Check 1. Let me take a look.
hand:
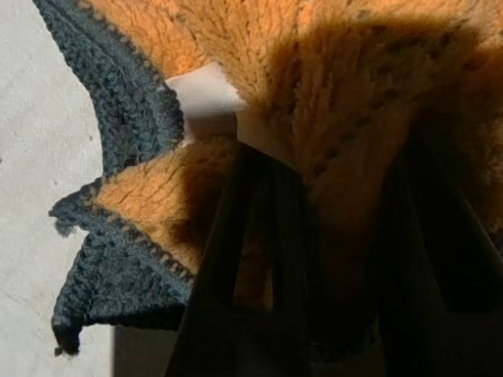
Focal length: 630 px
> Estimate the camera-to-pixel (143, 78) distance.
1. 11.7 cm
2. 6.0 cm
1
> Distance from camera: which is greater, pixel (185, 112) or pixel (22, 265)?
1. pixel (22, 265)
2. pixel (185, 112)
1
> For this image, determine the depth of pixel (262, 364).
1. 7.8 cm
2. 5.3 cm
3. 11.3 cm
1
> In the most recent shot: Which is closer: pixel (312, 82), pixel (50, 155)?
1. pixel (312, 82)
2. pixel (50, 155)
1
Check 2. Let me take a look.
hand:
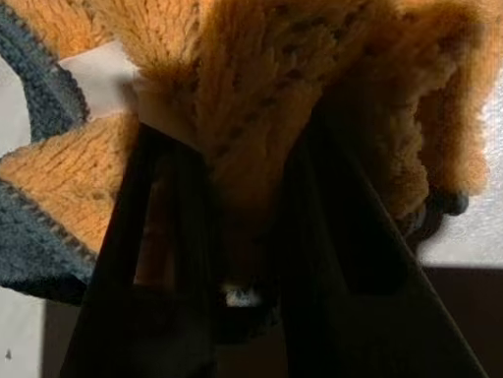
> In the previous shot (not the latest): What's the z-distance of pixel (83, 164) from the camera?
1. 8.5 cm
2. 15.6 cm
2
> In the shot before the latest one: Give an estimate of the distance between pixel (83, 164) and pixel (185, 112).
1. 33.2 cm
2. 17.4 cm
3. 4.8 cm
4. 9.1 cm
3
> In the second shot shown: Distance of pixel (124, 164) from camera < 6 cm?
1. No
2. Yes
1
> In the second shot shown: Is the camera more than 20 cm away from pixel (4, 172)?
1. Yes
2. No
2
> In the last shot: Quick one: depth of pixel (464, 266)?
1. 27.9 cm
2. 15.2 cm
2
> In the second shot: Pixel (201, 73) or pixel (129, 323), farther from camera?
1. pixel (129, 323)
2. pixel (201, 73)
2
